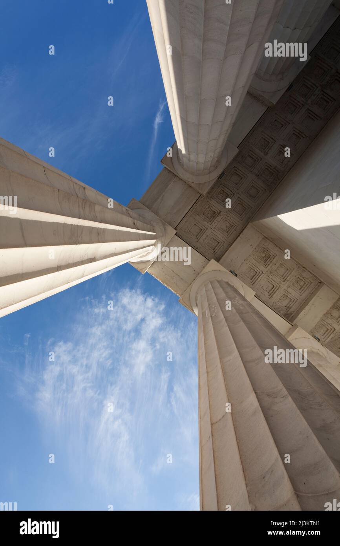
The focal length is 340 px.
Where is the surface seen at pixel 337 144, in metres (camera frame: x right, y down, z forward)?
(6.09, -4.66, 12.32)

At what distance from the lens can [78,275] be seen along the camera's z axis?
793 centimetres

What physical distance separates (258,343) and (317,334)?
11.0 meters

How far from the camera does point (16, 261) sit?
184 inches

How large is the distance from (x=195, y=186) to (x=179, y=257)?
4.02 m

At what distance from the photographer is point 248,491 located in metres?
4.00

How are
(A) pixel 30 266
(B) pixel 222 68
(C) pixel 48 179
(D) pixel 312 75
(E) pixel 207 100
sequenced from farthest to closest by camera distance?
(D) pixel 312 75
(E) pixel 207 100
(B) pixel 222 68
(C) pixel 48 179
(A) pixel 30 266

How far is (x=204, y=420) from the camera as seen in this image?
23.2 feet

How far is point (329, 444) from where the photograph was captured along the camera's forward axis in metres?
4.21

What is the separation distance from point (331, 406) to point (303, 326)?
13.7m

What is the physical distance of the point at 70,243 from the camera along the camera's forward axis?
6.68 metres

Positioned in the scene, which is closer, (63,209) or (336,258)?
(63,209)

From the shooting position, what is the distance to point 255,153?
18984 mm

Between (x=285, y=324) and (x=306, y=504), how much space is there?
15.6m

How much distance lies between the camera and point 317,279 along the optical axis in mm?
18359

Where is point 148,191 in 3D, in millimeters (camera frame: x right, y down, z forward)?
(-1183, -4567, 19141)

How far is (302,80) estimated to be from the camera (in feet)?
61.3

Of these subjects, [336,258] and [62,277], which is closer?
[62,277]

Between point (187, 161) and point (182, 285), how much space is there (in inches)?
265

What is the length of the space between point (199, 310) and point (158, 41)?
426 inches

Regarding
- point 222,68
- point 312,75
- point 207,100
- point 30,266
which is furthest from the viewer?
point 312,75

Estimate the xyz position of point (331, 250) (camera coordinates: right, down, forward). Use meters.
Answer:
(5.94, -0.82, 12.50)
